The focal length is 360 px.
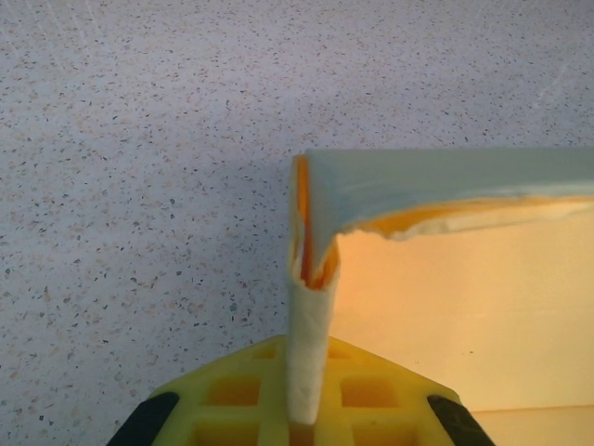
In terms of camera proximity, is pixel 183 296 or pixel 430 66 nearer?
pixel 183 296

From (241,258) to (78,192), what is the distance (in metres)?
0.12

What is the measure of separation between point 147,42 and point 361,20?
219mm

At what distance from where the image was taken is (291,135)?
0.28 meters

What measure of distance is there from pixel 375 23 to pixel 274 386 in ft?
1.34

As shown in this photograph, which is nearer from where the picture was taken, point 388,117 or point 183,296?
point 183,296

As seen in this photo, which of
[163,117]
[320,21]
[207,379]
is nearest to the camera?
[207,379]

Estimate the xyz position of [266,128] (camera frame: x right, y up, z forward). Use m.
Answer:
(-0.024, 0.074, 0.285)

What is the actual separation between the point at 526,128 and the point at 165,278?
326 millimetres

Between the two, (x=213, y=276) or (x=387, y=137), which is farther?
(x=387, y=137)

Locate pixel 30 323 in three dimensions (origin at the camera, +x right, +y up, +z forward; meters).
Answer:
(-0.143, -0.054, 0.192)

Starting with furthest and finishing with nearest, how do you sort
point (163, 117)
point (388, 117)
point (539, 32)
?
point (539, 32), point (388, 117), point (163, 117)

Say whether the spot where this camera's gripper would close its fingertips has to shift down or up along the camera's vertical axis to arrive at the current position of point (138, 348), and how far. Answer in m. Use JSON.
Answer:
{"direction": "down", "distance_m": 0.033}

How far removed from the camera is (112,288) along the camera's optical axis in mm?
207

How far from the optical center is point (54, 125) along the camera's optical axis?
0.862ft

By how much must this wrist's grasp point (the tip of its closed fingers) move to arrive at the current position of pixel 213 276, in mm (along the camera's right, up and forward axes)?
(-51, 2, 124)

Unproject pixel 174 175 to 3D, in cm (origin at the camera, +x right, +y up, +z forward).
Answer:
(-8.5, 3.3, 25.2)

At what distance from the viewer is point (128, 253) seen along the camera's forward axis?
0.717 feet

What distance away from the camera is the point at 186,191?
246 mm

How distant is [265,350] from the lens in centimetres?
8.2

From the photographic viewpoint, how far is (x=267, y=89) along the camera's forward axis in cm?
30.9

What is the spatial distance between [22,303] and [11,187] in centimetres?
8.4

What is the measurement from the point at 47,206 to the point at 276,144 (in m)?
0.16

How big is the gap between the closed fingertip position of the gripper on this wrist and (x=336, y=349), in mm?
15

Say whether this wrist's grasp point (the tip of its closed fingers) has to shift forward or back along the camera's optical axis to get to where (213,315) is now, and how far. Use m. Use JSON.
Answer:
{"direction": "forward", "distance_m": 0.112}

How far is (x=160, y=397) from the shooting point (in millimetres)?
62

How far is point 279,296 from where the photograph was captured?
21.5 cm
